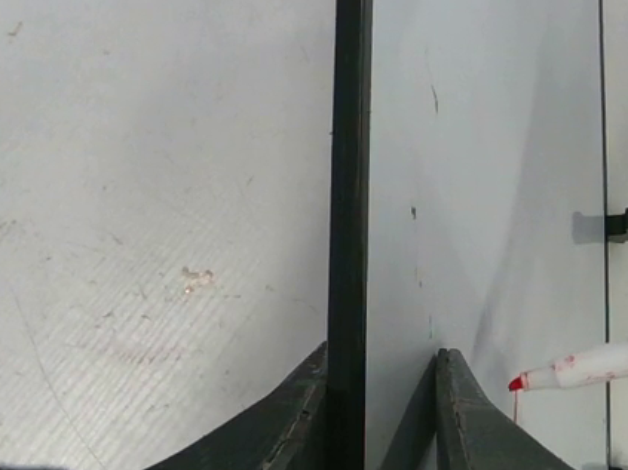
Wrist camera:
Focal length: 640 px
> Give me the depth of point <12, 100>. Roughly is fine.
34 cm
> How much extra depth does point <290, 174> have over point <456, 312>? Roughly is fine.
20 cm
> Between point <28, 45> and point <361, 266>, which is nearer the lens?
point <361, 266>
> In this picture, how far from the camera is point <149, 46>? Roughly is fine.
36 cm
> what is distance of point <123, 396> to the camera
Roughly is fine.
33 cm
> Checking: how far is point <28, 45> from point <149, 46>? Roughly is fine.
6 cm
